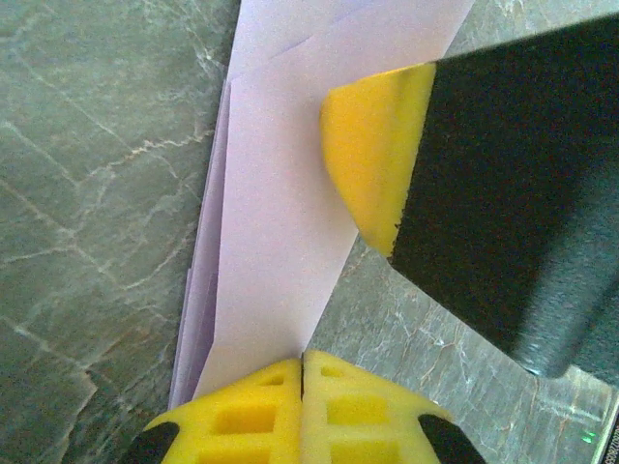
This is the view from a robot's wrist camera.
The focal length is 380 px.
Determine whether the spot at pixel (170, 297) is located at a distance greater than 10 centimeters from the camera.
No
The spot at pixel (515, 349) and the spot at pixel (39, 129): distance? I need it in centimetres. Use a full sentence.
The distance separating the spot at pixel (515, 349) and the spot at pixel (39, 129) is roughly 8.6 centimeters.
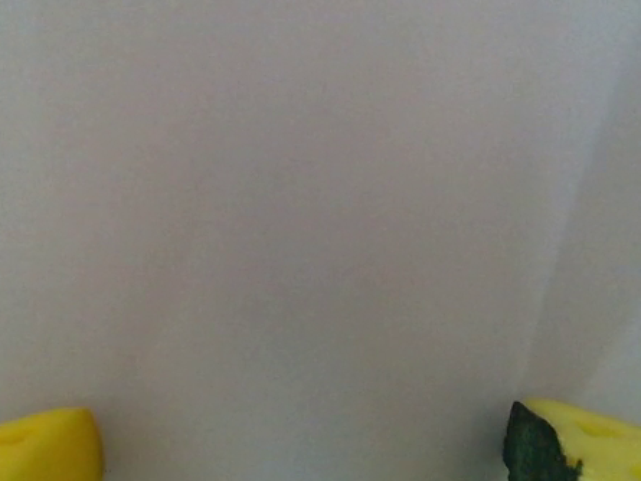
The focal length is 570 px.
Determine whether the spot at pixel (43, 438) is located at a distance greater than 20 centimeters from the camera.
No
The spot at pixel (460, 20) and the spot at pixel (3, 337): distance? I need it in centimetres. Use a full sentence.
The distance separating the spot at pixel (460, 20) and the spot at pixel (3, 337) is roughly 9.1 centimeters.
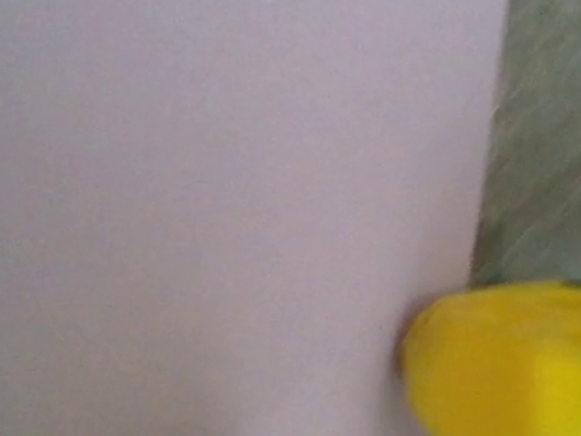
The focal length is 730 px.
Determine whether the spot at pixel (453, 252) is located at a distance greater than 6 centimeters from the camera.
Yes
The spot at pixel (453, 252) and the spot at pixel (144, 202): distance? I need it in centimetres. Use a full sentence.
The distance separating the spot at pixel (453, 252) and the spot at pixel (144, 202) is roughly 6.9 centimeters.
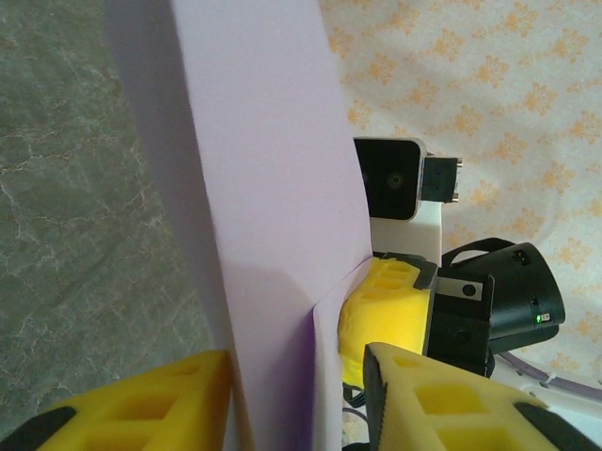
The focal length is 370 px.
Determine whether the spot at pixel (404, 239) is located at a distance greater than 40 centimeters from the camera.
No
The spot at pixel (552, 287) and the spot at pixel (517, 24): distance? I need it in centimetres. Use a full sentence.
The distance separating the spot at pixel (552, 287) and the spot at pixel (517, 24) is roughly 60.2 centimeters.
